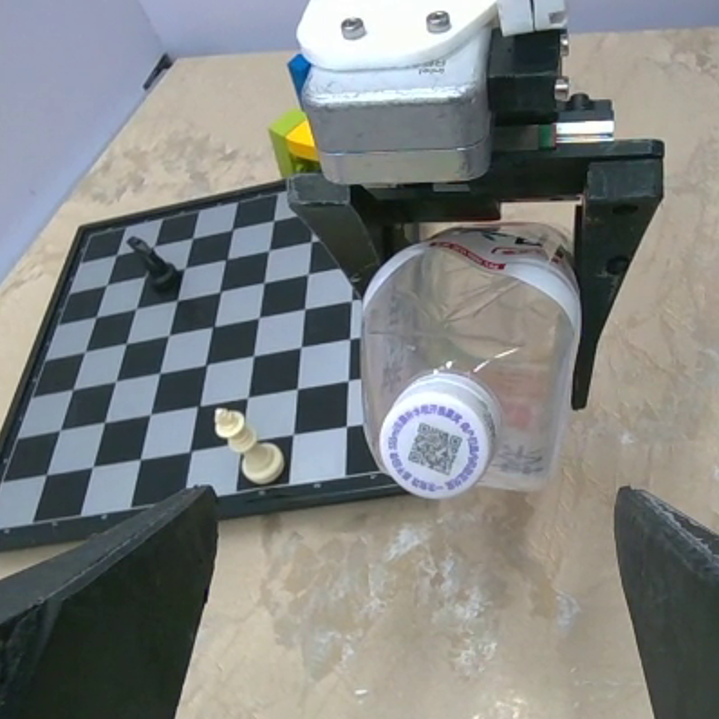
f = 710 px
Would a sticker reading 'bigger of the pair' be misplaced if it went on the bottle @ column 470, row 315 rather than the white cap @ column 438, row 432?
no
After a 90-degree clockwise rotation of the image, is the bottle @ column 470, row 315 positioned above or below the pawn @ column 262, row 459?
below
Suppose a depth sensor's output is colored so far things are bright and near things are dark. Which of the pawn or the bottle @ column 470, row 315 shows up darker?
the bottle
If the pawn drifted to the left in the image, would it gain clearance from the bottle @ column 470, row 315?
yes
